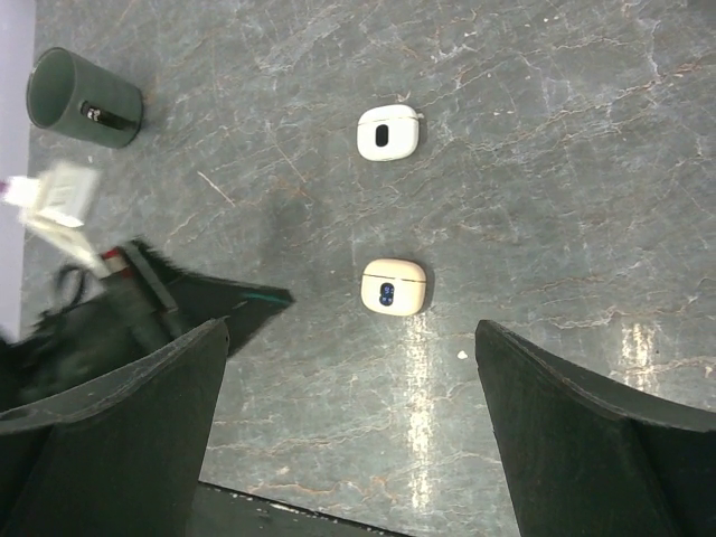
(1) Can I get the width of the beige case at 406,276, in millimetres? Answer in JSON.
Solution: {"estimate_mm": 52}
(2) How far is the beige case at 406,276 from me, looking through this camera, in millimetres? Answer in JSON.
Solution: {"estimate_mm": 346}
